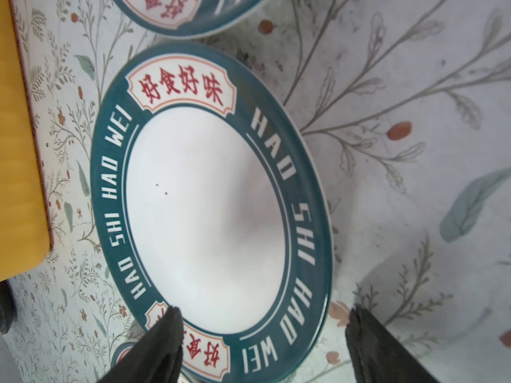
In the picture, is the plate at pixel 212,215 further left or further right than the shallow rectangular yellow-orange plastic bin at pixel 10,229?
Right.
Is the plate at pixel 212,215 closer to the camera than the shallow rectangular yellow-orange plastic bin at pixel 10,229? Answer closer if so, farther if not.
Closer.
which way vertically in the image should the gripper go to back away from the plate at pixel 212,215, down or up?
Down.
